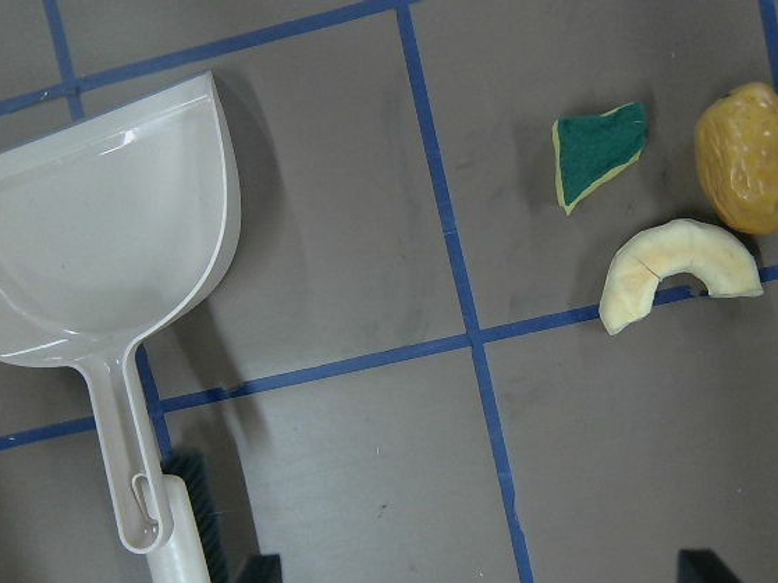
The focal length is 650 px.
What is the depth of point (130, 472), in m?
0.406
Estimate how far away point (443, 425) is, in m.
0.470
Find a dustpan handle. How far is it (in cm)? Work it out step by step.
Location: (128, 448)
Edges: (106, 353), (150, 550)
Size in the image = √((150 - 106)² + (550 - 353)²) = 202 px
Physical size ≈ 12.8 cm
Depth = focal length × physical size / size in the image = 650 × 12.8 / 202 = 41.2 cm
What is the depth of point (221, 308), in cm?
47.0
